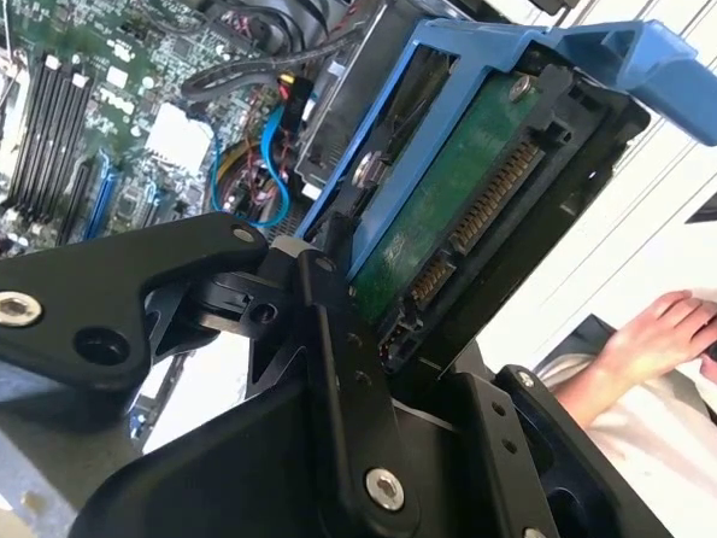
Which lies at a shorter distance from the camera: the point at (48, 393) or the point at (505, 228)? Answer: The point at (48, 393).
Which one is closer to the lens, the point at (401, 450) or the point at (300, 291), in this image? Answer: The point at (401, 450).
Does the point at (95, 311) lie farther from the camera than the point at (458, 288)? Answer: No.
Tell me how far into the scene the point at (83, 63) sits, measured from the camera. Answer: 36.4 centimeters.
